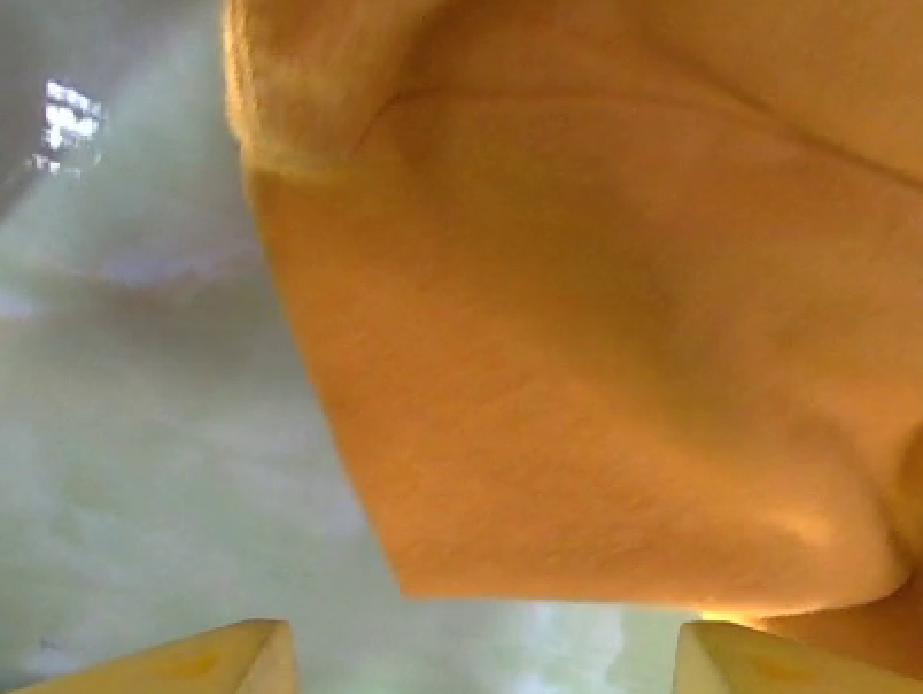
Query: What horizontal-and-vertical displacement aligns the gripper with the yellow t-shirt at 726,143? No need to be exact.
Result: Right 3 centimetres; up 4 centimetres.
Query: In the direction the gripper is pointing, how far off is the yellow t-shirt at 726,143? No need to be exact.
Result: About 3 centimetres.
